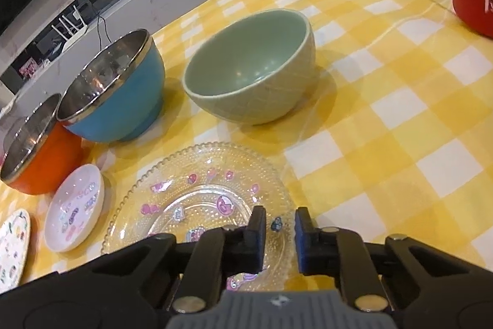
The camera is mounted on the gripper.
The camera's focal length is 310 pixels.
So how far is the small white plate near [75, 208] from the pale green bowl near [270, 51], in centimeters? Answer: 23.6 cm
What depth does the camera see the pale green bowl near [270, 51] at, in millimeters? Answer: 236 mm
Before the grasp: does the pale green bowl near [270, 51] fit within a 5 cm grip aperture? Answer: no
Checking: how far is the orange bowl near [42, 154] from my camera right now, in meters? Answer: 0.237 m
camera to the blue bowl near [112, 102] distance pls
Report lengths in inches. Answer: 8.9 in
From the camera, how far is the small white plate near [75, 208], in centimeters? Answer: 24.9 cm
